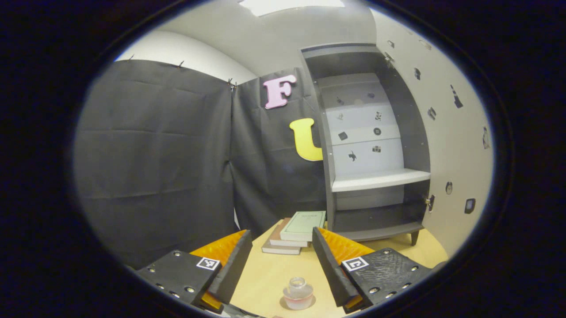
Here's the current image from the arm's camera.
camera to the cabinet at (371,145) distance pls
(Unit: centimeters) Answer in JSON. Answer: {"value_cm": 59.8}
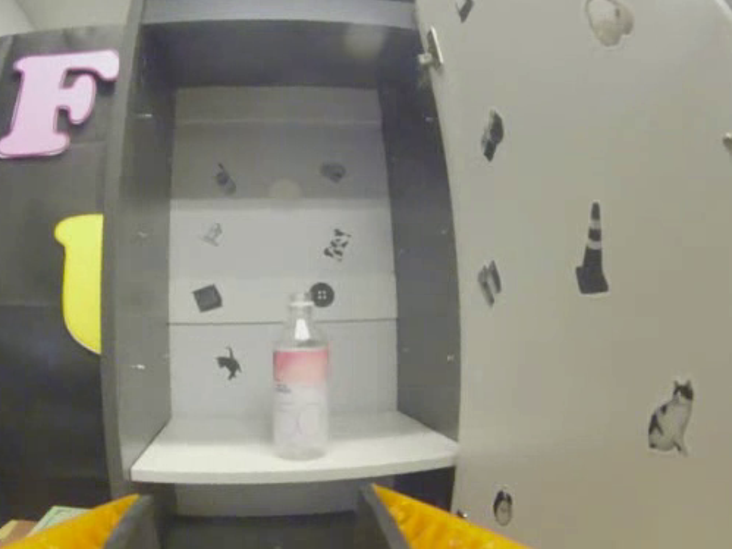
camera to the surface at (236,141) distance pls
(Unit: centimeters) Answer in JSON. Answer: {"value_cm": 76.8}
